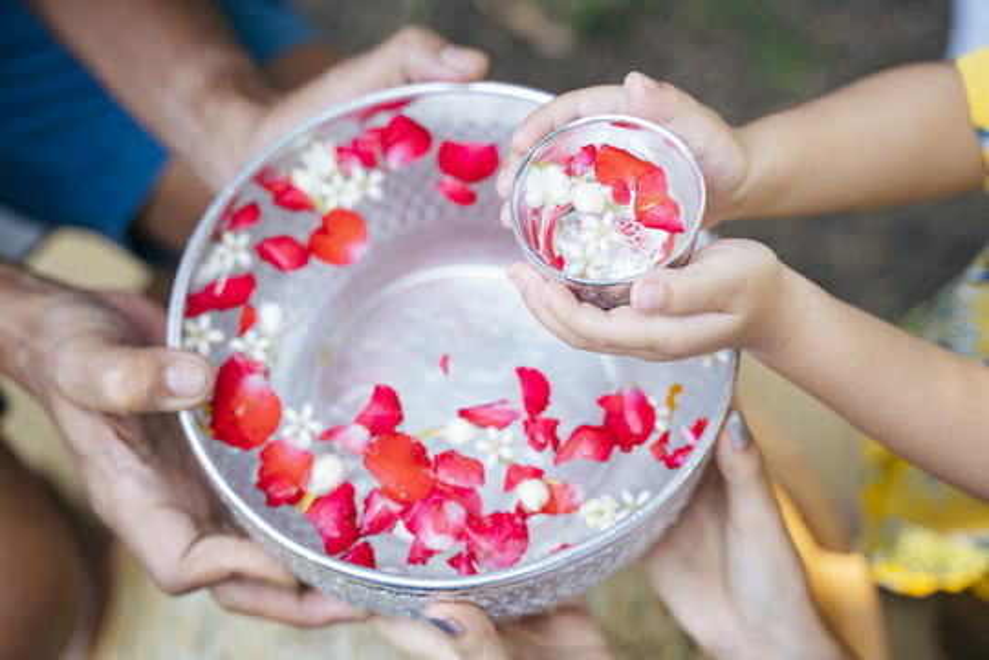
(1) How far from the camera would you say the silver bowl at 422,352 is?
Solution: 62.1 cm
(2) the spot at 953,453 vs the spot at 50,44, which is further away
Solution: The spot at 50,44
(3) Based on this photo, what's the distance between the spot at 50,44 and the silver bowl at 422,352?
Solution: 30.5 cm
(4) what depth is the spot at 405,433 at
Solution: 59.2 cm
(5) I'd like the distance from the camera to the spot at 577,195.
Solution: 54.6 cm
